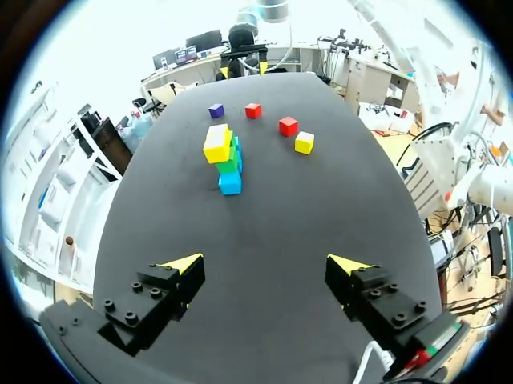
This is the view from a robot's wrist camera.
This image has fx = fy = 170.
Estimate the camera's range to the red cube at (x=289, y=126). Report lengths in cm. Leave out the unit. 33.5
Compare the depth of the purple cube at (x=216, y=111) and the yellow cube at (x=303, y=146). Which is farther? purple cube
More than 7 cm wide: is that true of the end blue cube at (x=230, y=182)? No
